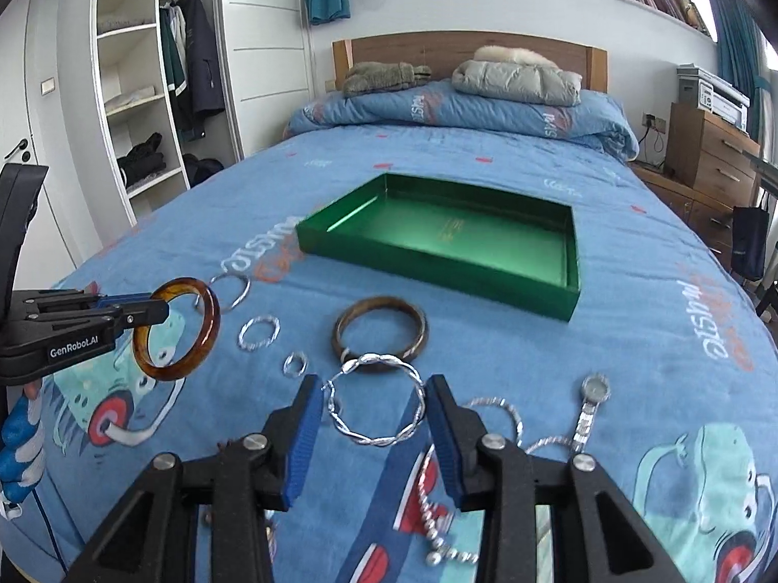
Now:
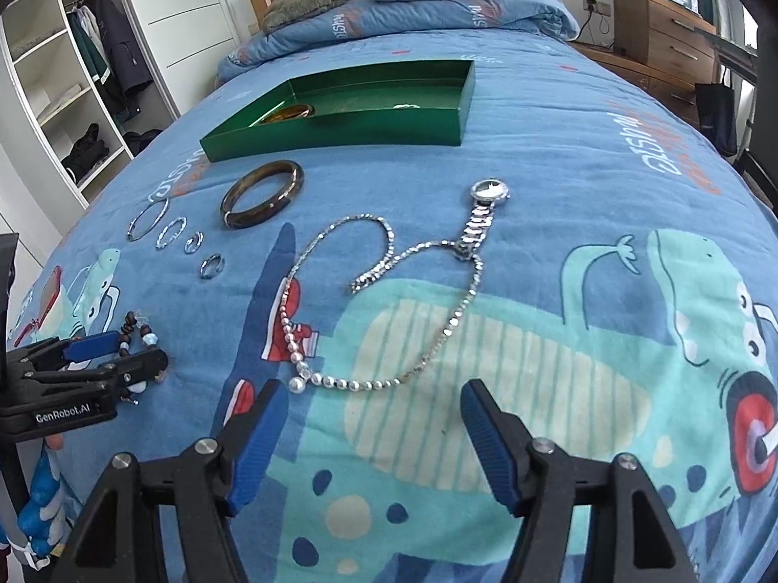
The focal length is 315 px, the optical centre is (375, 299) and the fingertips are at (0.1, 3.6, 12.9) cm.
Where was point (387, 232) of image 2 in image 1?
[517, 424]
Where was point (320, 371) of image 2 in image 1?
[454, 547]
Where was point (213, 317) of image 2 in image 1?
[336, 474]
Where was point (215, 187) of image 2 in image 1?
[314, 293]
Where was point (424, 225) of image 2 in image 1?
[545, 418]
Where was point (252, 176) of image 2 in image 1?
[366, 304]
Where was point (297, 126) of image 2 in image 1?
[412, 256]
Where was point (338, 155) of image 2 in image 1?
[458, 308]
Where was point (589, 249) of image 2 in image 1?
[658, 450]
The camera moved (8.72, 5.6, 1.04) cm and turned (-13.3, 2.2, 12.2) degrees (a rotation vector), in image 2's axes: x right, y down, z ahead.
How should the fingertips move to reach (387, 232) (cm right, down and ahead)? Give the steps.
Same point in image 1: (517, 424)
Lens distortion: too large to triangulate
Depth: about 18.1 cm
Right of the camera = (x - centre x) * depth / focal length = (387 - 375) * 18.1 / 315 = 0.7 cm
Down from the camera = (y - centre y) * depth / focal length = (232 - 299) * 18.1 / 315 = -3.8 cm
From the fingertips = (right, down, depth) - fingertips = (0.7, -3.8, 18.1) - (0.1, 3.6, 12.9) = (0.6, -7.4, 5.2) cm
Would closing now pinch that exact spot? no
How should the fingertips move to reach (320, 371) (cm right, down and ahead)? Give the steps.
Same point in image 1: (454, 547)
Lens distortion: too large to triangulate
Depth: about 14.4 cm
Right of the camera = (x - centre x) * depth / focal length = (320 - 375) * 14.4 / 315 = -2.5 cm
Down from the camera = (y - centre y) * depth / focal length = (371 - 299) * 14.4 / 315 = 3.3 cm
From the fingertips = (right, down, depth) - fingertips = (-2.5, 3.3, 14.4) - (0.1, 3.6, 12.9) = (-2.6, -0.3, 1.5) cm
Would closing now pinch that exact spot? maybe
